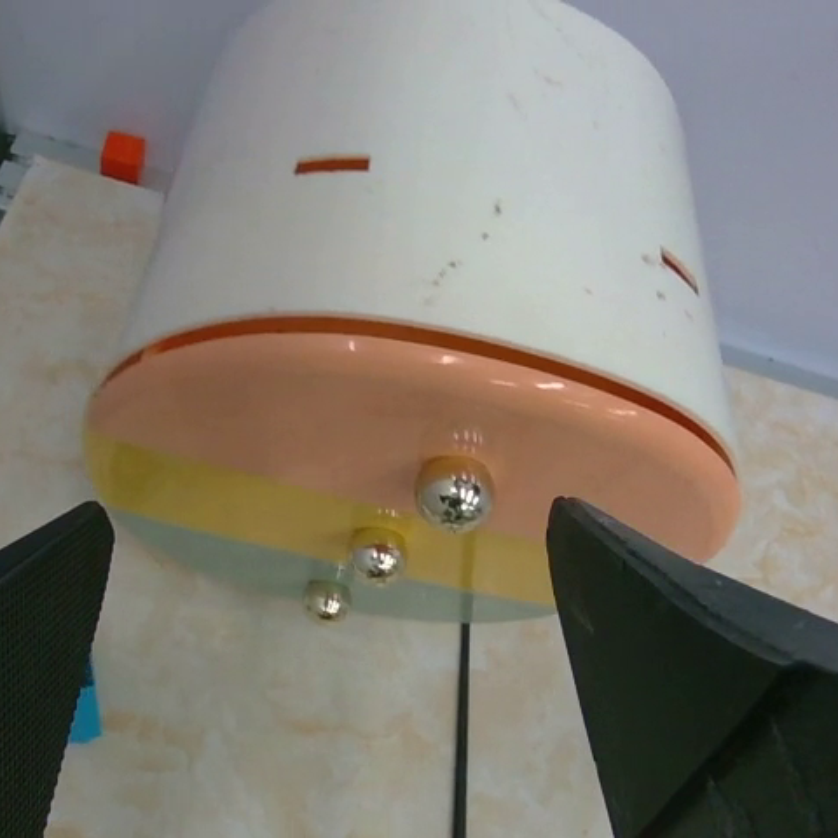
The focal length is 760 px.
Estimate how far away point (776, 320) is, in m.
0.567
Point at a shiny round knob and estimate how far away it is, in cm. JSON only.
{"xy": [453, 493], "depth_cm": 21.2}
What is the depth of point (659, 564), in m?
0.106
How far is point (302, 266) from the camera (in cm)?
19.9
